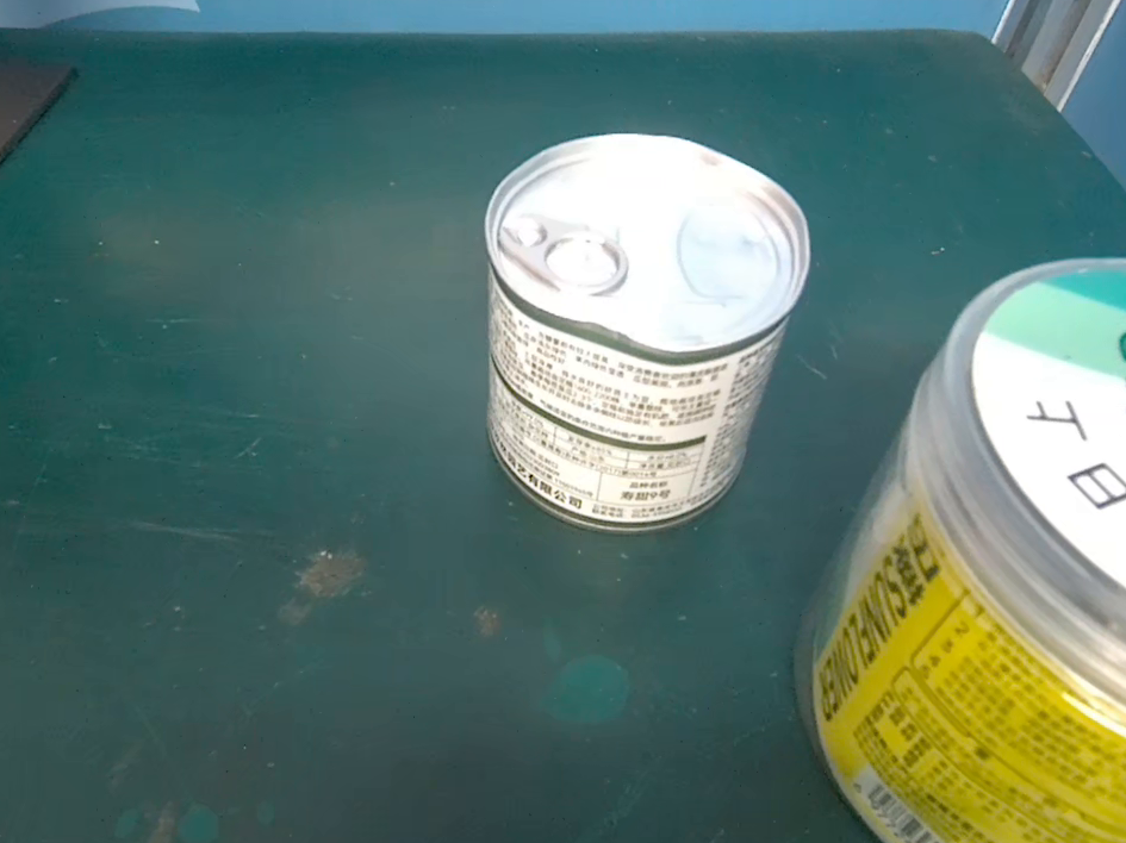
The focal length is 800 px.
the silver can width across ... 67 mm.
